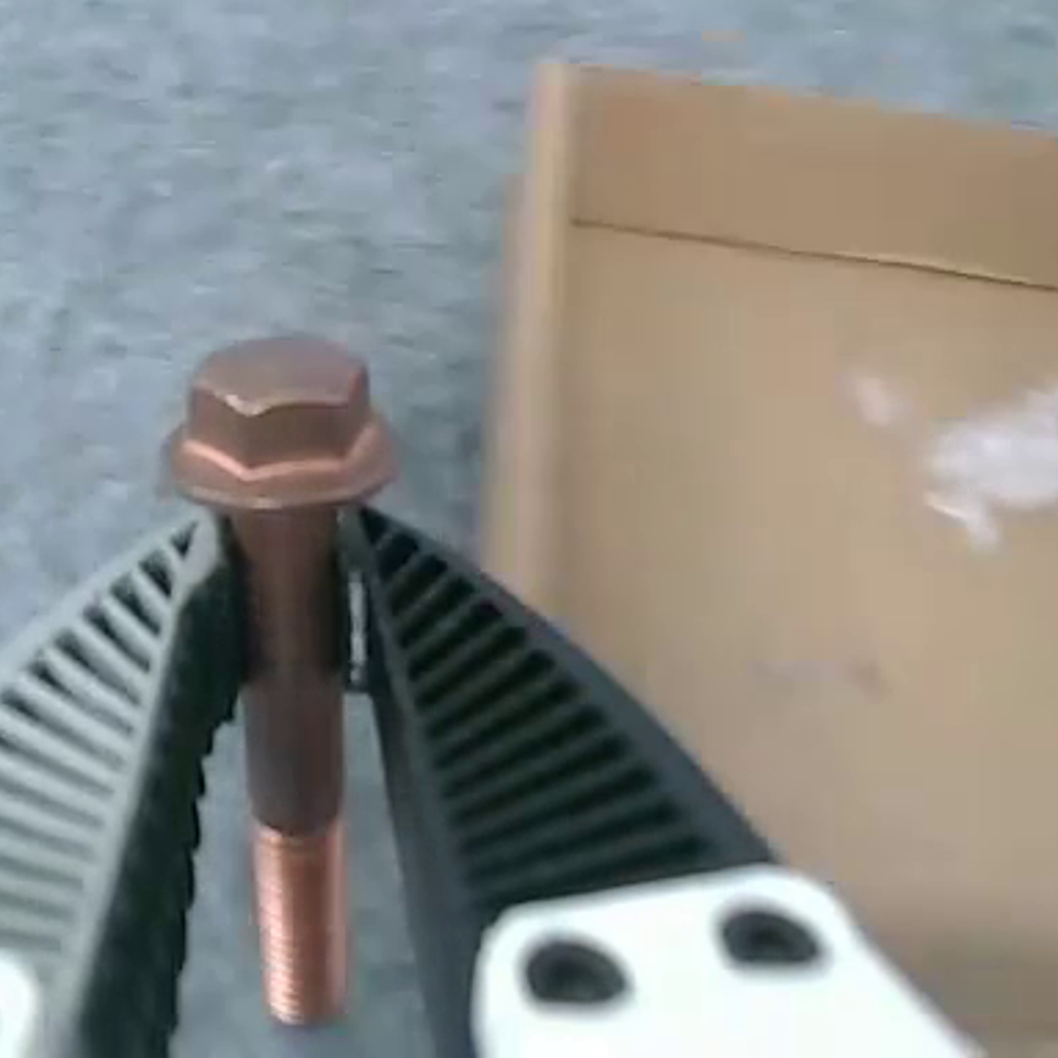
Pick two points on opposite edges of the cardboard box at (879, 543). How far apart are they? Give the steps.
Actual size ≈ 13.9 cm
Opposite edges: (879, 111), (879, 940)
Size in pixels = 940 − 111 = 829 px
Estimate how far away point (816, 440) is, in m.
0.230
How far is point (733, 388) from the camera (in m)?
0.234
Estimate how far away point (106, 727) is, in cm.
9.0
